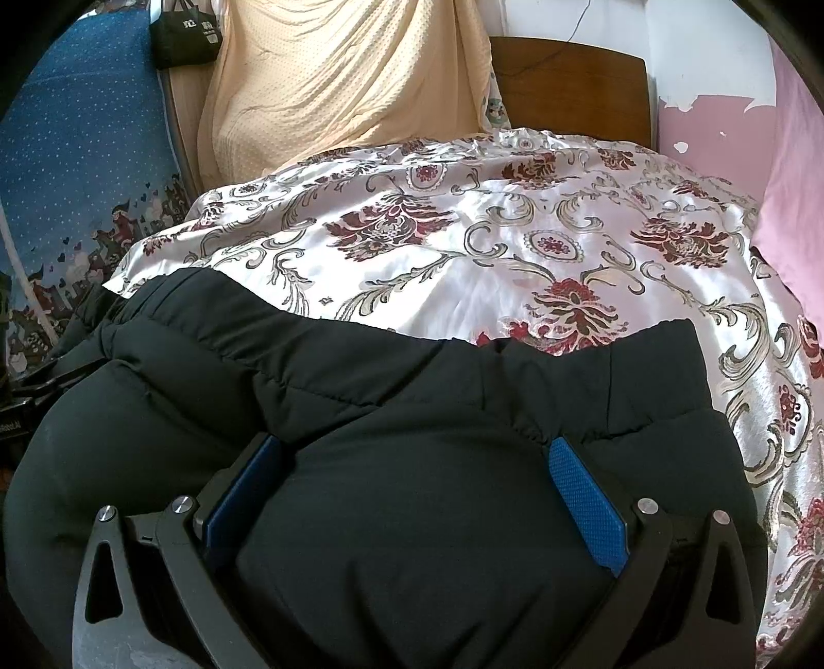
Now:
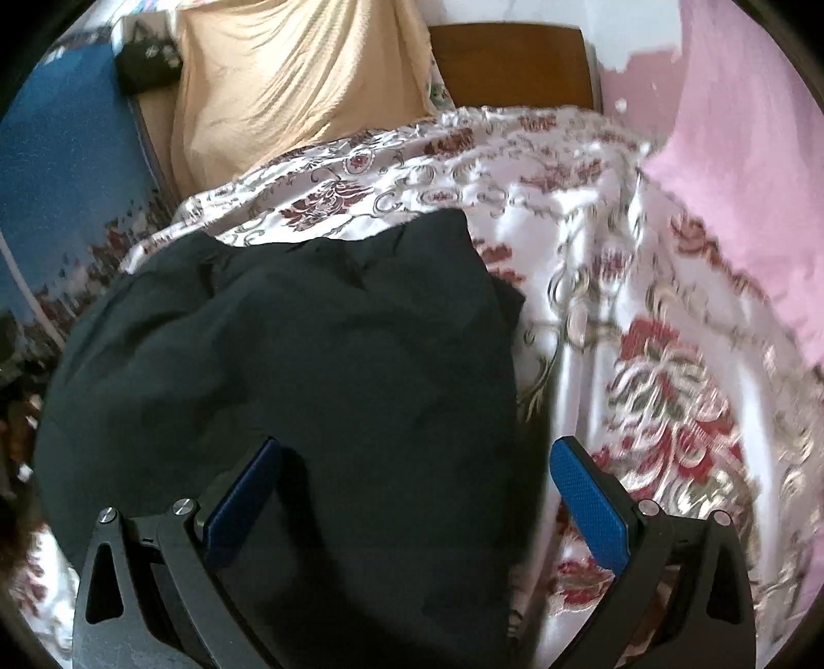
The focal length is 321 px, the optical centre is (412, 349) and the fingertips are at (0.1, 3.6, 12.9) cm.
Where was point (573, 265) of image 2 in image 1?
[762, 412]
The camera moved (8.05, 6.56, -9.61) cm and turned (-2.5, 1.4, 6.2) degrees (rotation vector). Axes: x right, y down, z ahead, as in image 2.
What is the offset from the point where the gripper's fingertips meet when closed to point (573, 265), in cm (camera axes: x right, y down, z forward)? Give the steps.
In image 1: (762, 412)
Lens distortion: too large to triangulate
Depth ≈ 19.4 cm
Right of the camera ≈ 11.0 cm
Down from the camera ≈ -5.7 cm
From the fingertips = (right, down, depth) − fingertips = (11.0, -5.7, 19.4) − (0.1, 3.6, 12.9) = (10.9, -9.3, 6.5) cm
Between the fingers? no
